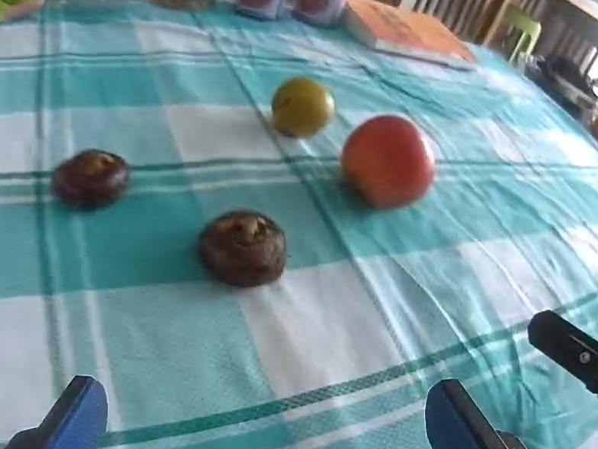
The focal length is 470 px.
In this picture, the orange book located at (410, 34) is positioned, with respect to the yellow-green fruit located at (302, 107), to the right.
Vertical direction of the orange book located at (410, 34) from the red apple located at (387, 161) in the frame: up
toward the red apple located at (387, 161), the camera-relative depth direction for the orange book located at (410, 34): closer
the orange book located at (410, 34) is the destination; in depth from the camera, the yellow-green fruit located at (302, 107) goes farther
